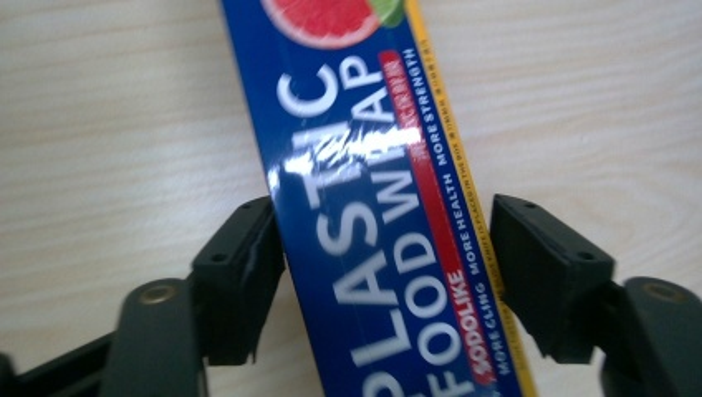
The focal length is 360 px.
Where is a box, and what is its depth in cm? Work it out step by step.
Position in the image: (411, 325)
Edges: (281, 224), (469, 172)
Size in pixels = sqrt((469 - 281)^2 + (224 - 172)^2) = 195 px
Real size: about 4.5 cm
Depth = focal length * real size / size in pixels = 360 * 4.5 / 195 = 8.3 cm
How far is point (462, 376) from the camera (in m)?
0.08
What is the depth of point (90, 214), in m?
0.12
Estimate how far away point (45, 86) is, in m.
0.12
